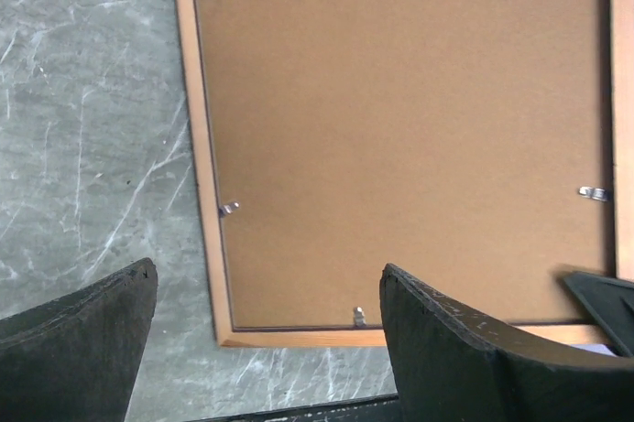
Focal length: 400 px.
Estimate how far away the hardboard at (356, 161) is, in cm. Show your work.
Real size ≈ 30.8 cm
Edge pixels: (215, 165), (610, 156)
Apparent size = √((610 - 215)² + (165 - 156)²) = 395 px
Distance = focal length · real size / apparent size = 400 · 30.8 / 395 = 31.2 cm
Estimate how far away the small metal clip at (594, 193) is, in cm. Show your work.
Real size ≈ 2.1 cm
Edge pixels: (578, 190), (608, 196)
Apparent size = √((608 - 578)² + (196 - 190)²) = 31 px
Distance = focal length · real size / apparent size = 400 · 2.1 / 31 = 27.1 cm
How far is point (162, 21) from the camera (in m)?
0.339
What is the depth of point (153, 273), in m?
0.147
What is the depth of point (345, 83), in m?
0.324
